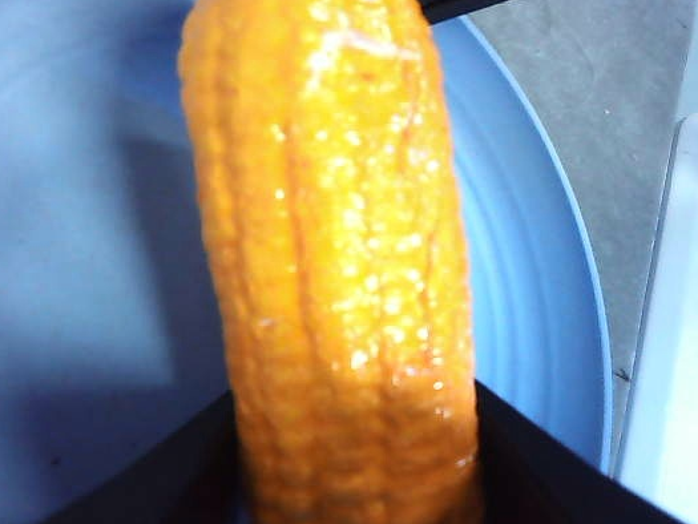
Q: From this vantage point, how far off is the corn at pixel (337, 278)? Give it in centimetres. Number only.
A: 9.4
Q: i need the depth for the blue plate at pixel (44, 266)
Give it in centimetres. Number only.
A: 15.2
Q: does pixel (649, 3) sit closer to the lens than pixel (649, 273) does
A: nope
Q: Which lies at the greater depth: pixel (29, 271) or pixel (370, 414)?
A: pixel (29, 271)
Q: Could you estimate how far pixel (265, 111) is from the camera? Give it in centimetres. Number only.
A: 9.4
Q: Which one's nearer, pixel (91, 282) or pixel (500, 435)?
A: pixel (500, 435)
